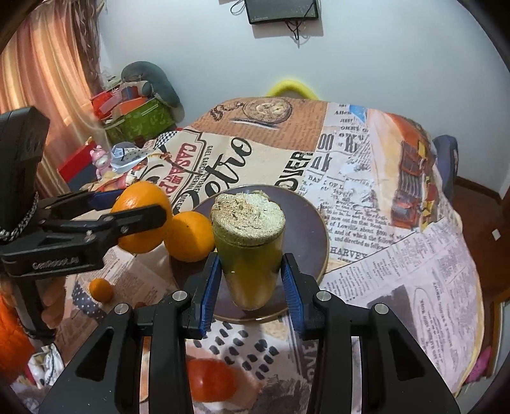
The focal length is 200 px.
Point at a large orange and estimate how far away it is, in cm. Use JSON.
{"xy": [188, 239], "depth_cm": 21.1}
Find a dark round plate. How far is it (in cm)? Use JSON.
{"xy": [305, 239], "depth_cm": 22.6}
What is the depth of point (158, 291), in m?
0.218
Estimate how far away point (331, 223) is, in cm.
25.2
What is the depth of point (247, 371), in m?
0.144
